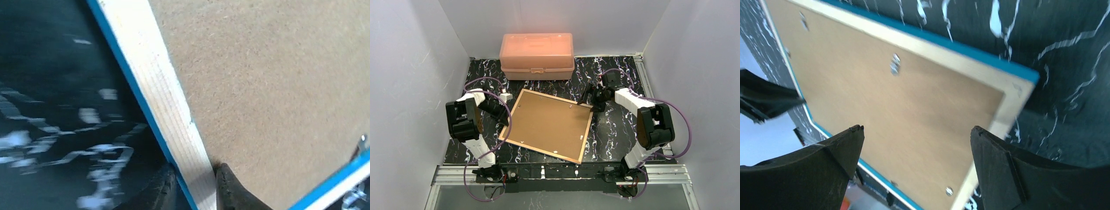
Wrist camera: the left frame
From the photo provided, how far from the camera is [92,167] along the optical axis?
135 mm

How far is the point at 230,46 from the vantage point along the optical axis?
5.02 inches

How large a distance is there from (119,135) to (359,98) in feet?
0.494

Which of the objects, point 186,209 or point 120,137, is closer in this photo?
point 120,137

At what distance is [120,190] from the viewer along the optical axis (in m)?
0.146

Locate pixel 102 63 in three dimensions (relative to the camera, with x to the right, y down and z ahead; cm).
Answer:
(-3.1, -1.6, 12.0)

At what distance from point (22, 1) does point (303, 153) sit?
16.1 centimetres

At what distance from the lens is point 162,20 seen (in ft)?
0.361

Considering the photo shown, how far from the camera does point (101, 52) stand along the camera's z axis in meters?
0.118

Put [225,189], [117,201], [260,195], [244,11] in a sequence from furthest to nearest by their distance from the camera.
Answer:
[260,195] → [117,201] → [244,11] → [225,189]

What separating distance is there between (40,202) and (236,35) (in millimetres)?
109

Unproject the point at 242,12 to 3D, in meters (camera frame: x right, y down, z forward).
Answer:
(0.023, -0.037, 0.124)

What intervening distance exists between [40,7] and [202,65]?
60 millimetres

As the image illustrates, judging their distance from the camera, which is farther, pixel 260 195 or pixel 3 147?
pixel 260 195

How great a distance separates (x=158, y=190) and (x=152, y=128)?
0.037 meters

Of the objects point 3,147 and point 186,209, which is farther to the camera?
point 186,209

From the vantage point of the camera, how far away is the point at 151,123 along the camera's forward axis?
131mm

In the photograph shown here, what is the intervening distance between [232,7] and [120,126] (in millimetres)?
67

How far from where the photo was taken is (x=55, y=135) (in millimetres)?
122

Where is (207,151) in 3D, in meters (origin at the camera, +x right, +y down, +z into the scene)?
(0.011, 0.022, 0.147)

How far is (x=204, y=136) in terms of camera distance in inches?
5.56

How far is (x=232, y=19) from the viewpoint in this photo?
0.123m

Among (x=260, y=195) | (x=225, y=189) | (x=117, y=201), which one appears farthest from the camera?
(x=260, y=195)
